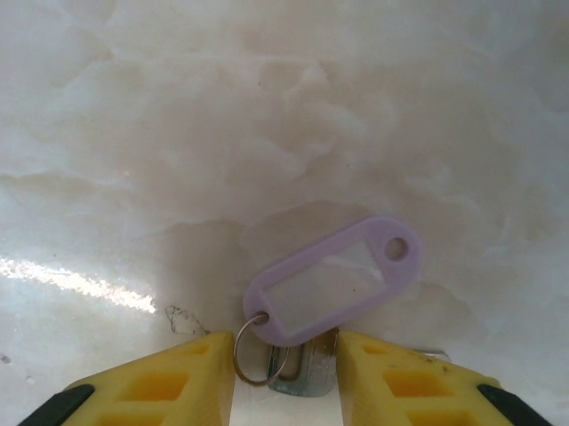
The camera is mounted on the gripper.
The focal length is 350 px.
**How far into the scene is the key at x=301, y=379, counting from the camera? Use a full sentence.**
In camera coordinates, the key at x=301, y=379 has a depth of 100 millimeters.

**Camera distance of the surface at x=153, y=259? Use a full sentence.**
The depth of the surface at x=153, y=259 is 88 millimeters.

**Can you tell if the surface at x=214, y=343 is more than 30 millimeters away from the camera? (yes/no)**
Yes

